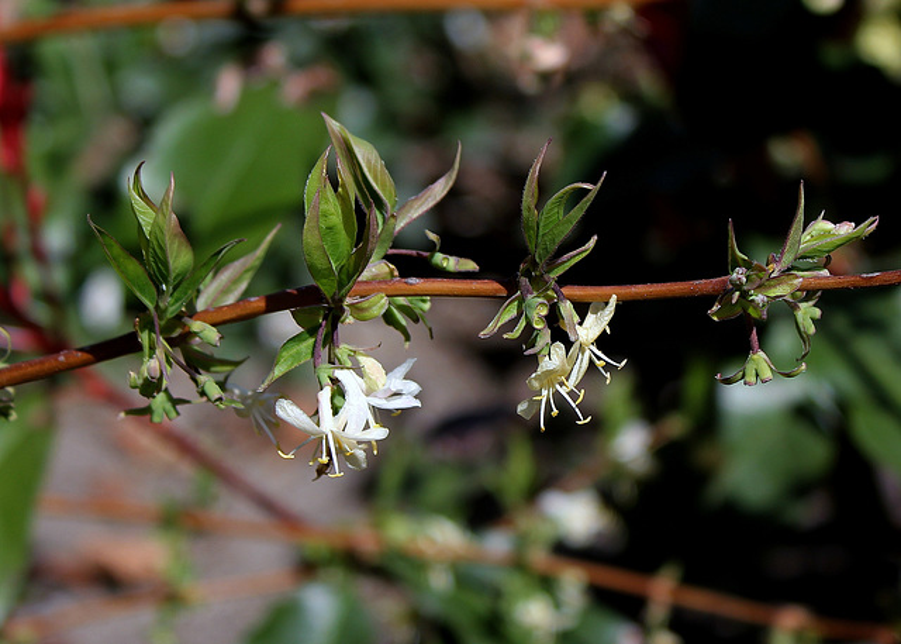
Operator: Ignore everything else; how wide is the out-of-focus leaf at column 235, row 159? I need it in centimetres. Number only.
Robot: 4.7
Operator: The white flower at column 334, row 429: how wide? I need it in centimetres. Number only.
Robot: 1.7
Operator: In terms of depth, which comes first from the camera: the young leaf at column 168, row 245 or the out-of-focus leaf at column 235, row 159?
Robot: young leaf
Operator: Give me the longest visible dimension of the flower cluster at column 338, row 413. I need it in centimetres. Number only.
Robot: 2.6
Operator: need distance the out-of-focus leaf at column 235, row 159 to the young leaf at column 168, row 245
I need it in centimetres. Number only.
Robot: 21.4
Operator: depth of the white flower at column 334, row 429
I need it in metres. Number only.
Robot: 0.202
